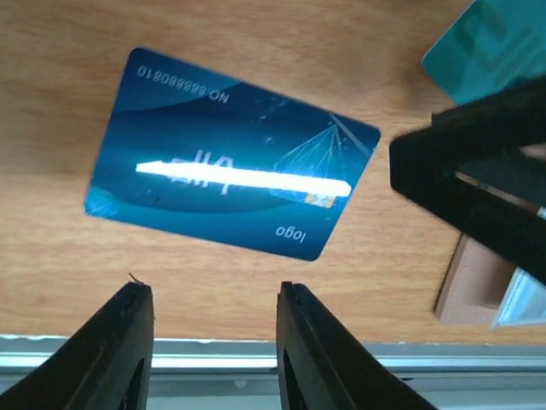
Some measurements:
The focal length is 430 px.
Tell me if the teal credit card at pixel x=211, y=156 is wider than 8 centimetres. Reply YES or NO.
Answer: NO
